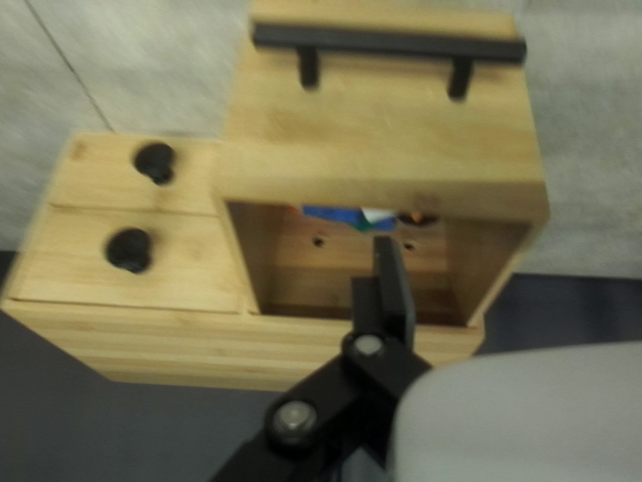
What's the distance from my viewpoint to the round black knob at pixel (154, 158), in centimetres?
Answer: 36 centimetres.
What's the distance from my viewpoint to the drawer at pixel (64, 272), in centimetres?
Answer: 34 centimetres.
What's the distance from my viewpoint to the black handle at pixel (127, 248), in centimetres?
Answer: 33 centimetres.
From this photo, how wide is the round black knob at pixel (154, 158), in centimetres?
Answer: 3 centimetres.
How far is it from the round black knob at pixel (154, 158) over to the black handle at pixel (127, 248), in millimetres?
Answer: 76 millimetres.
